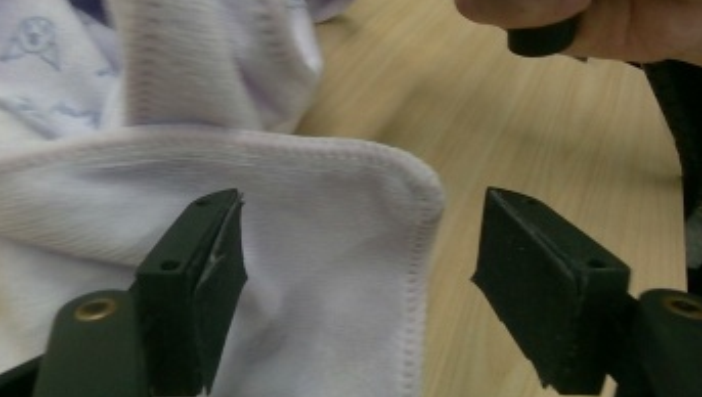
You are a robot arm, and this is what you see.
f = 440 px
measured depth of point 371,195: 137 mm
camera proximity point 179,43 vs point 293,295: Point 179,43
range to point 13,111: 163 mm
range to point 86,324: 59 mm
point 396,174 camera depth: 130 mm
